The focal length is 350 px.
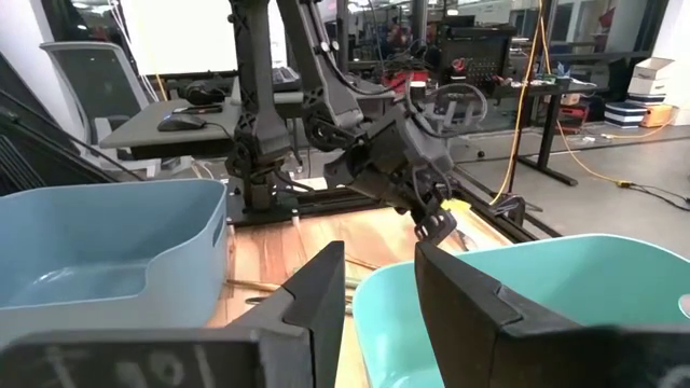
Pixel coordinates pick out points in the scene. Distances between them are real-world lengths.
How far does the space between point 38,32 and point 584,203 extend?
4.218 metres

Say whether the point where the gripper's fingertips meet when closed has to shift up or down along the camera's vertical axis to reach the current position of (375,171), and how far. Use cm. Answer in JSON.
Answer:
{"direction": "up", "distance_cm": 4.6}

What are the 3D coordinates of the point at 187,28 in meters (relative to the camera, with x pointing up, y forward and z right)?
(1.252, 2.629, -1.252)

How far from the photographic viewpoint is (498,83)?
2.211 metres

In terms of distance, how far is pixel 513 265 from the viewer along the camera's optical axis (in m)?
0.307

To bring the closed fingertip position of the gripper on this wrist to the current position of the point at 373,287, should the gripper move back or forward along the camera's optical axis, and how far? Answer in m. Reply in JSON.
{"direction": "forward", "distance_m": 0.165}

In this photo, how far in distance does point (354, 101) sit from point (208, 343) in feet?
1.482

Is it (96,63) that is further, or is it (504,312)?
(96,63)

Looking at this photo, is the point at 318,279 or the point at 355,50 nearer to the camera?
the point at 318,279

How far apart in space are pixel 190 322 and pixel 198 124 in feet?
2.317

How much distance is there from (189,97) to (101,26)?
237.7 centimetres

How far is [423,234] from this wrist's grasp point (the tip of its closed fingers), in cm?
36.8

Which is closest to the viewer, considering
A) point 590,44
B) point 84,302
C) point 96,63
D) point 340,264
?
point 340,264

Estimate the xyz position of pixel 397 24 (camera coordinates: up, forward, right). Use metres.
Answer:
(1.609, 3.308, 0.431)

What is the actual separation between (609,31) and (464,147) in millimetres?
2359

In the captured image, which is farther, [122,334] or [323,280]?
[323,280]

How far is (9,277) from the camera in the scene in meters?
0.418

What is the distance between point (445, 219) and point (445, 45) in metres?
1.841

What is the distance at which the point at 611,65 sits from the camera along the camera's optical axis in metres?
4.077

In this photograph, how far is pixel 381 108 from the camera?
3.320ft

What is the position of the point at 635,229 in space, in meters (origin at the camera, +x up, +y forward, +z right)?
(-0.226, 2.187, 1.794)

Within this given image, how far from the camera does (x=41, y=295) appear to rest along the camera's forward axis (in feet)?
1.421

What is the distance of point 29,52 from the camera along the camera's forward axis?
8.272 feet

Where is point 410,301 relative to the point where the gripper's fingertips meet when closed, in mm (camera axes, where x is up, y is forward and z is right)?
(-74, 191, 40)

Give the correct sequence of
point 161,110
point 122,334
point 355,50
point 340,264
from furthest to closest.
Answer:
1. point 355,50
2. point 161,110
3. point 340,264
4. point 122,334

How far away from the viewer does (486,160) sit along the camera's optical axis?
3.327 m

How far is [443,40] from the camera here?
2.007 m
